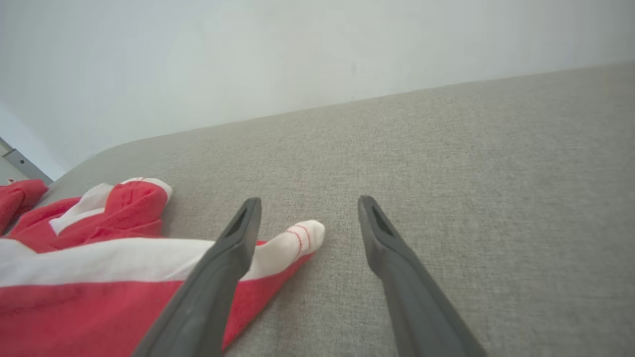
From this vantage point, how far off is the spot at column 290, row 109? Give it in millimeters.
The camera is 520 millimeters from the spot at column 290, row 109.
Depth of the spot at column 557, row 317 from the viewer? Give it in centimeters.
Close to 9.2 centimeters.
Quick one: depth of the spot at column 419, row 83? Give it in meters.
Looks like 0.432 meters.
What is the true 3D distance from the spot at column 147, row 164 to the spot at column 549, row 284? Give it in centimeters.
Somewhere around 39.4 centimeters.
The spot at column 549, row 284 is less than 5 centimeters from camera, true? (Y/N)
N
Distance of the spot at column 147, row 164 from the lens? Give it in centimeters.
Somewhere near 31.2 centimeters.
